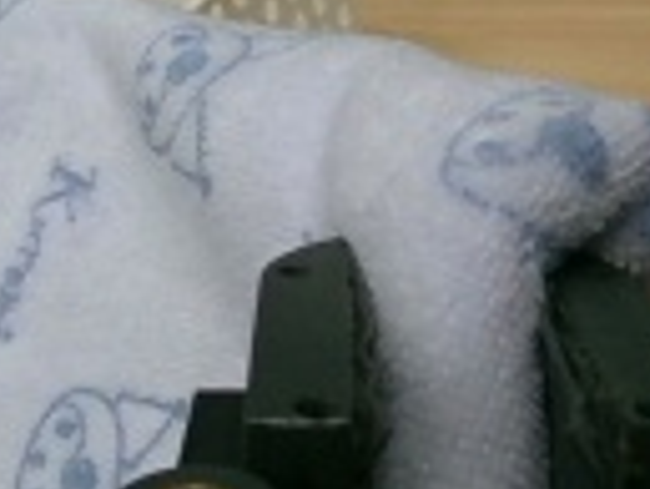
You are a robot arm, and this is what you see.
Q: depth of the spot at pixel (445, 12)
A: 452 millimeters.
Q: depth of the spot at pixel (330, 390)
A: 76 millimeters.
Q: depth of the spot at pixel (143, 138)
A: 136 millimeters.
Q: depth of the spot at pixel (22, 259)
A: 139 millimeters.
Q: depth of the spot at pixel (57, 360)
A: 126 millimeters.
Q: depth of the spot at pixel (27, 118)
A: 154 millimeters.
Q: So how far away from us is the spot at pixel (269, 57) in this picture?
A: 126 millimeters.
